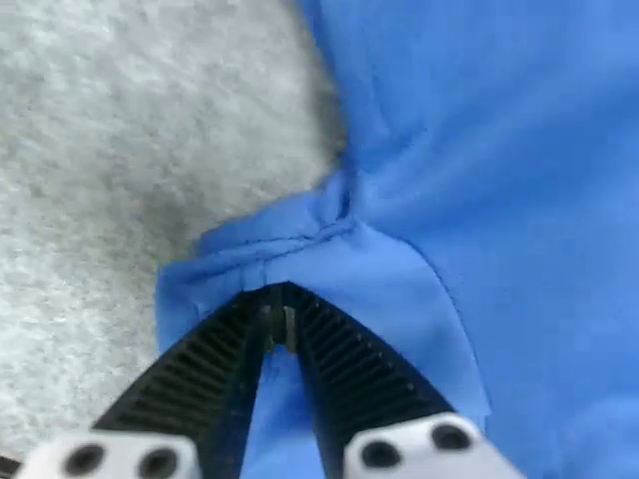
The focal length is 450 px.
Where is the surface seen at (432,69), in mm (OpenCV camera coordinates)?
(26, -36, 98)

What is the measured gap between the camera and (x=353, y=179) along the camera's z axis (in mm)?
109

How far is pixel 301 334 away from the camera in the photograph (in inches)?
4.46

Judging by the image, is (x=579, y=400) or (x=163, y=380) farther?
(x=579, y=400)

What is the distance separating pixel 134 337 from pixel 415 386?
9.3 cm

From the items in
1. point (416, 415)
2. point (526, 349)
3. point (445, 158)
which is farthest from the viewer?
point (526, 349)

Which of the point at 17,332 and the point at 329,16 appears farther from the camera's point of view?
the point at 17,332

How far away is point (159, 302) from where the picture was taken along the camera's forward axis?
5.24 inches

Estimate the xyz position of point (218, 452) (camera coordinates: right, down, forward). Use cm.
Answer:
(-1.8, 4.0, 8.4)

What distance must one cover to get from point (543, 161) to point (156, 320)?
114mm

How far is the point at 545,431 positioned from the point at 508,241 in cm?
6.9

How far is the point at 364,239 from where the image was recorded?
11.7 cm

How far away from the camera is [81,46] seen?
10.0cm

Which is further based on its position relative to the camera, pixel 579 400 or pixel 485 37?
pixel 579 400

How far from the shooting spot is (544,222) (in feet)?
0.37

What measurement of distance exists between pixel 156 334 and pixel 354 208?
0.08m

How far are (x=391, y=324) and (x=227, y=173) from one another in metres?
0.06

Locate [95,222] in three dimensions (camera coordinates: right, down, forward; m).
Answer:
(-0.059, -0.003, 0.123)

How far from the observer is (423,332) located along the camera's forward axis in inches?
5.13

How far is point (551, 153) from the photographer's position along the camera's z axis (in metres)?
0.10

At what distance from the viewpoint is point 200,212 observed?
119mm

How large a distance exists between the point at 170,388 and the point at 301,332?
0.04m

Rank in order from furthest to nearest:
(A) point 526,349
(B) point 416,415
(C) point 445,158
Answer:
(A) point 526,349 → (C) point 445,158 → (B) point 416,415
